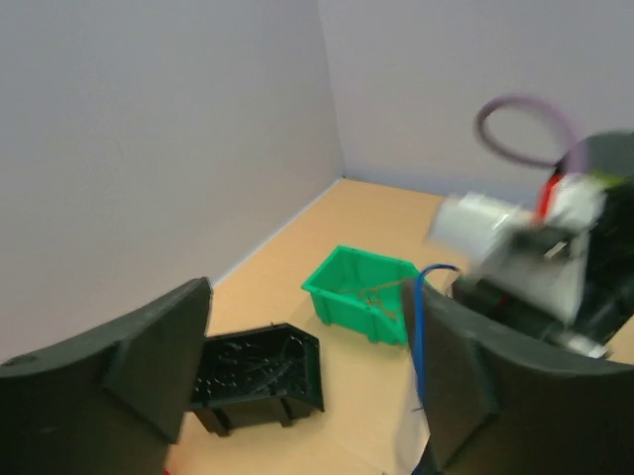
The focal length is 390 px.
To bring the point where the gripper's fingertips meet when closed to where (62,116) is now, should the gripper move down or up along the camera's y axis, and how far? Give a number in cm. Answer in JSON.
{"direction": "up", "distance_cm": 18.7}

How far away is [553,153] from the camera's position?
2.401ft

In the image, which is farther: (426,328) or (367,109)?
(367,109)

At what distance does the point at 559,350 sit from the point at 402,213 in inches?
32.01

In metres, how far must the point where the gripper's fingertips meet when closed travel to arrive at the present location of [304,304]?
0.561

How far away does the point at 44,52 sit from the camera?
48.5 centimetres

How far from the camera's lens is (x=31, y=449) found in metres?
0.061

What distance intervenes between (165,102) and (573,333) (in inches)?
25.04

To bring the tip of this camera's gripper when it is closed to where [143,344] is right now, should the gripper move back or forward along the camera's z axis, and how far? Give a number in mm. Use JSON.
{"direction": "back", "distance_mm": 57}

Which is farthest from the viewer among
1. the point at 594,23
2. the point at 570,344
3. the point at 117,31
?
the point at 594,23

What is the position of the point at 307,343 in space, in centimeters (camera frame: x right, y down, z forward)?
(-1.8, 15.0, 57.7)

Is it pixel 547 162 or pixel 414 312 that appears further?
pixel 547 162

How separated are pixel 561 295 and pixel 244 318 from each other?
58.1 centimetres

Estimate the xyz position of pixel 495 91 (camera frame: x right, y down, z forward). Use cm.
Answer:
(33.6, -28.9, 73.3)

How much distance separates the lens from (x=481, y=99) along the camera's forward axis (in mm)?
756

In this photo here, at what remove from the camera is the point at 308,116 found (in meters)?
0.901

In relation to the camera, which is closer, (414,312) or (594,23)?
(414,312)

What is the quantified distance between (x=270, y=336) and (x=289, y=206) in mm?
424

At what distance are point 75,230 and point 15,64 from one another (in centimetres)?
22.2

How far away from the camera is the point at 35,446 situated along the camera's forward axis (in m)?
0.061

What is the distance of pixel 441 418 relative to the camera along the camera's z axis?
0.334ft

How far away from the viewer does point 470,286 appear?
8.84 inches

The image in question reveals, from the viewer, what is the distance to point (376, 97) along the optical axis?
89.1 cm

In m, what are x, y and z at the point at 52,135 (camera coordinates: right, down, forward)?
(-0.359, -0.145, 0.514)

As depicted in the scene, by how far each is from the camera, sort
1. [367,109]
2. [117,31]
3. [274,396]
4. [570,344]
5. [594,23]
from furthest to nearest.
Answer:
[367,109], [594,23], [117,31], [274,396], [570,344]

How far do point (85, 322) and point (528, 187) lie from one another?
86.2 cm

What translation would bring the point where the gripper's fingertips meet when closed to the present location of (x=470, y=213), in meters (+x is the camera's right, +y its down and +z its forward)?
(0.079, -0.031, 0.039)
